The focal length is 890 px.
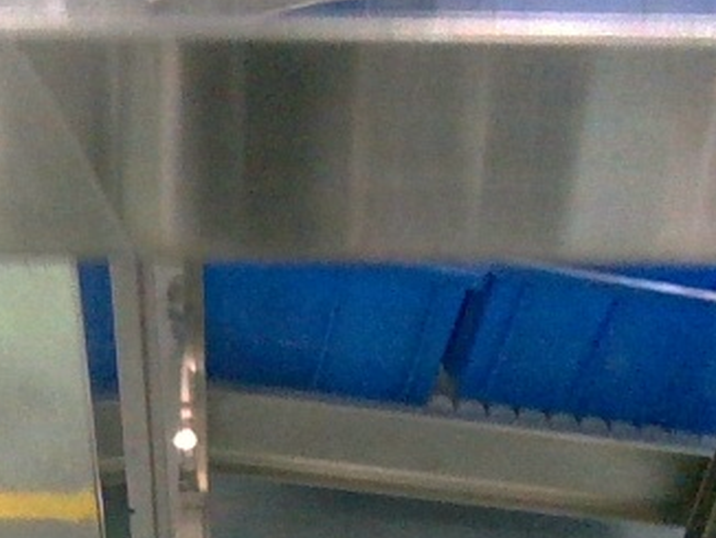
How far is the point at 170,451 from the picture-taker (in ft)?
2.574

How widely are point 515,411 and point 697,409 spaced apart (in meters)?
0.209

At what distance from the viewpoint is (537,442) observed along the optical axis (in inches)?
36.94

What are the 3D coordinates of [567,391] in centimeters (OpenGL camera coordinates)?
(22.6, -13.7, -99.7)

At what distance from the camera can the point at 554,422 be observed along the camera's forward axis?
3.182 feet

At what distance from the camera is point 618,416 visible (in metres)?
1.021

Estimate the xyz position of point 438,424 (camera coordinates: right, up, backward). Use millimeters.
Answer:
(80, -161, -915)

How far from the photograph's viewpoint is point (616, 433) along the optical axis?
3.203ft

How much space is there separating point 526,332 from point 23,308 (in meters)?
0.815

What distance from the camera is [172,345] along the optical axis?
75.2 cm

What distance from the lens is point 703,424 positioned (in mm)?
1041

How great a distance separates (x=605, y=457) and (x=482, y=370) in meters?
0.159

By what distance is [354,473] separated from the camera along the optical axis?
0.938 m

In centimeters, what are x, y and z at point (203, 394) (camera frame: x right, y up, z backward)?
(-13.9, -11.1, -76.7)

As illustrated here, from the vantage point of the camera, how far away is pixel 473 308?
954mm
